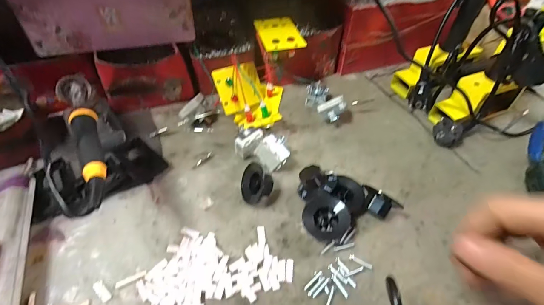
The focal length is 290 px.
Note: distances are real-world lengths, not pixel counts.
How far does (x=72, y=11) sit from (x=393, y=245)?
1.547 ft

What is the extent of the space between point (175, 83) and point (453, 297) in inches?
17.00

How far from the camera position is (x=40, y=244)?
0.31 metres

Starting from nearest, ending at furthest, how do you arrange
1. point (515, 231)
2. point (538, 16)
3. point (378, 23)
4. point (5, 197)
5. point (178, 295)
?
point (515, 231) → point (178, 295) → point (5, 197) → point (538, 16) → point (378, 23)

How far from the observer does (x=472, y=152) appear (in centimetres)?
40.5

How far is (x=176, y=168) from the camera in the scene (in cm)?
38.1

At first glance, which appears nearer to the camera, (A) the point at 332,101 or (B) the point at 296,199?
(B) the point at 296,199

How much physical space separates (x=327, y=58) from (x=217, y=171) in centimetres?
27.5

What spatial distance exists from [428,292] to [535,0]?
19.39 inches

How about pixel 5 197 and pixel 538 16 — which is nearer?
pixel 5 197

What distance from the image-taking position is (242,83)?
1.343 ft

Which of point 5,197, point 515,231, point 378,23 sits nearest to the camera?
point 515,231

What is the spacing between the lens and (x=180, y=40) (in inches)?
16.83

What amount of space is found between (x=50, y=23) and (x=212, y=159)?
26.1 centimetres

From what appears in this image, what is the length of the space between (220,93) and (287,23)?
175 millimetres

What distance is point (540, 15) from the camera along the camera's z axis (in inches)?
13.44

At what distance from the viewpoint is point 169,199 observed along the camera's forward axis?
1.151ft

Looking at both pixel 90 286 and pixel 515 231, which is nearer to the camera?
pixel 515 231

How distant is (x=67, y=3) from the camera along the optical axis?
1.188 feet

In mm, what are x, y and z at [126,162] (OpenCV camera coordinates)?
(-187, 12, 379)

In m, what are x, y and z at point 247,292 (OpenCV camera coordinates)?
(-0.023, 0.131, 0.276)

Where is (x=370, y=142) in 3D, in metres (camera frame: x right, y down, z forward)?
(0.139, -0.014, 0.419)

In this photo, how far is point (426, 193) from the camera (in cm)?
35.5
